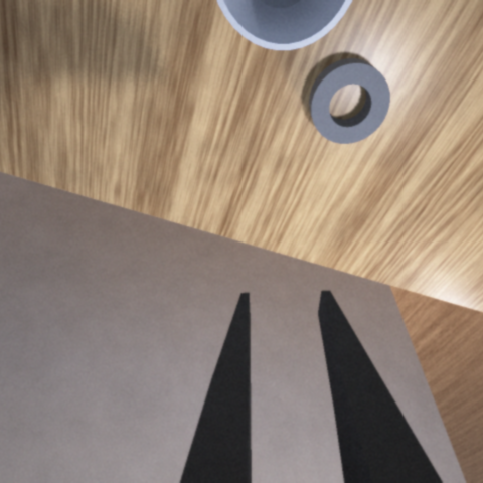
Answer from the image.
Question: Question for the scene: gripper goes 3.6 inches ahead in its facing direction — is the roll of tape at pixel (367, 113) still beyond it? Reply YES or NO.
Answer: YES.

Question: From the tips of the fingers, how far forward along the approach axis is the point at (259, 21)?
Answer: About 6.2 inches.

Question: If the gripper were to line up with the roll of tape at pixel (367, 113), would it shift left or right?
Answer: Right.

